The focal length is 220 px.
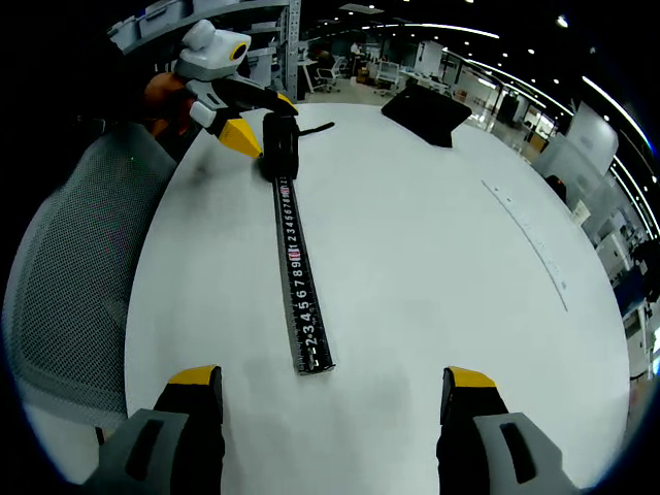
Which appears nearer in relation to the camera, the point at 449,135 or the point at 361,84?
the point at 449,135

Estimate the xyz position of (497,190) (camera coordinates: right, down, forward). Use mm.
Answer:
(324, -139, 323)

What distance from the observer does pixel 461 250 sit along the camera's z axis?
0.227m

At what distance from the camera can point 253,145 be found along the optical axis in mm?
170

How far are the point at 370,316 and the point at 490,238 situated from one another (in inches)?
8.34

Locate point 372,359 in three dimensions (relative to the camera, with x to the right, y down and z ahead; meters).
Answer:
(0.032, 0.077, 0.158)

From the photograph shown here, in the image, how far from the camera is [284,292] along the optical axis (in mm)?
183

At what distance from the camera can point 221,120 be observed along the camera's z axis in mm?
154

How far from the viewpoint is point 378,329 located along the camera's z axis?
6.76 inches

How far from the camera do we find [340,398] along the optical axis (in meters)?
0.139

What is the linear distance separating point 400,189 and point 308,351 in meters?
0.234

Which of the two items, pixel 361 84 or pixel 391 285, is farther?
pixel 361 84

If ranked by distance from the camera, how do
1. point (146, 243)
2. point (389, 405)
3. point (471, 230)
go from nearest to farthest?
1. point (389, 405)
2. point (146, 243)
3. point (471, 230)

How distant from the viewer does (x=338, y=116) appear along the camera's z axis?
1.467 ft

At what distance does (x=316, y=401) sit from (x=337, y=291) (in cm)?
9.4

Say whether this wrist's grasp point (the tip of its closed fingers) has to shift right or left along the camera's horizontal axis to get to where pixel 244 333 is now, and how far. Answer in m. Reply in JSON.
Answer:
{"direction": "left", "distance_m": 0.075}

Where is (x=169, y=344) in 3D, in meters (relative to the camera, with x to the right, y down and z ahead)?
(-0.144, 0.075, 0.144)

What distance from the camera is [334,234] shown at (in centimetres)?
22.3

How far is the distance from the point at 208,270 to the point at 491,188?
1.533 feet

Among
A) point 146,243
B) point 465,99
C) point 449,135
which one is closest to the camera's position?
point 146,243

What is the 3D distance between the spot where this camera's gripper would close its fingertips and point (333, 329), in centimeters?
4.4

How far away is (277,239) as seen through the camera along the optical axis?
0.701 feet

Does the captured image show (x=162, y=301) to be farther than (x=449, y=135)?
No

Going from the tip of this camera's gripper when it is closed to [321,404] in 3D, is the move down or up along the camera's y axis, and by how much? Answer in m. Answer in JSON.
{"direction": "down", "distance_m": 0.044}

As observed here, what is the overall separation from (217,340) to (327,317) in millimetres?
95

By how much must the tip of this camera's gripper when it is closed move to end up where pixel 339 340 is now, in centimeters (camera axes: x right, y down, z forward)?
(0.2, 0.1, 3.9)

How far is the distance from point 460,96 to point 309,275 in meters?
5.777
